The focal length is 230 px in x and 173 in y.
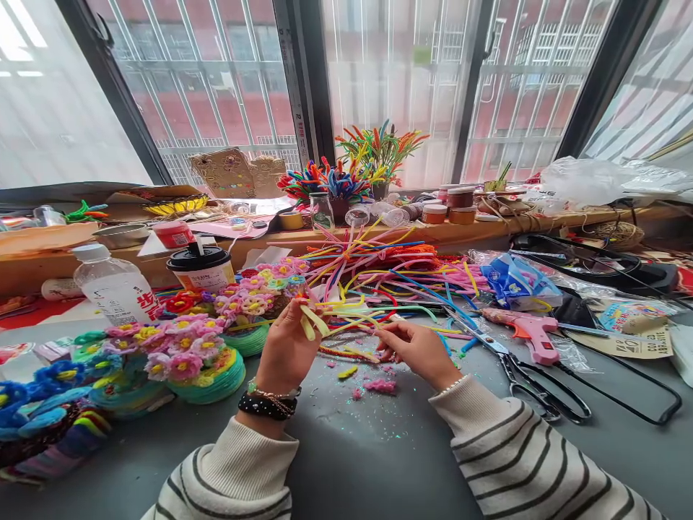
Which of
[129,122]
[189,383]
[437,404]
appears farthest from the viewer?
[129,122]

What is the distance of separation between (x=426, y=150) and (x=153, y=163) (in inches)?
48.47

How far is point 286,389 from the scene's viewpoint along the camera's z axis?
9.06 inches

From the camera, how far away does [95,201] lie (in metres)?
0.86

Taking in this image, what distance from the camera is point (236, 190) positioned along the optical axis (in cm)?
105.7

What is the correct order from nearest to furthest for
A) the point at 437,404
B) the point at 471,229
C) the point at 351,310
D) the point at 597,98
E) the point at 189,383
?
the point at 437,404
the point at 189,383
the point at 351,310
the point at 471,229
the point at 597,98

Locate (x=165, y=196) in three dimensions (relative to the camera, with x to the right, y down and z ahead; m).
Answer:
(-0.677, -0.321, 0.870)

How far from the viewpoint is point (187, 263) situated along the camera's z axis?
354 millimetres

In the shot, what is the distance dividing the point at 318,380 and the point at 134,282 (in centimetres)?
31.4

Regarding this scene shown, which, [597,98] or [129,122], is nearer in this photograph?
[129,122]

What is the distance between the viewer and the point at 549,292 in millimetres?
380

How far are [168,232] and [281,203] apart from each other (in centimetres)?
46.7

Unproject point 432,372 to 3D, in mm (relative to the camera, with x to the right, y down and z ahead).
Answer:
(90, 156, 240)

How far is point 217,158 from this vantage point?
0.99 m

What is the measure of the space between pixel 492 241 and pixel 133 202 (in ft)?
4.13

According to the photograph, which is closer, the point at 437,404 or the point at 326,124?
the point at 437,404

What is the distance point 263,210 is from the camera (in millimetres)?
843

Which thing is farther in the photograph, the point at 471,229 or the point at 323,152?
the point at 323,152

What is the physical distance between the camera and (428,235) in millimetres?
581

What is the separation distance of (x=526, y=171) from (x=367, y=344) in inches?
63.60

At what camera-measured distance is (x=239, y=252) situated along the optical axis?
557 mm

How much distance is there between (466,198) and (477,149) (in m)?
0.94

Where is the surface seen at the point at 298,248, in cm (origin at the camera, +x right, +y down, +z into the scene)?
(-11.0, -3.6, 53.6)
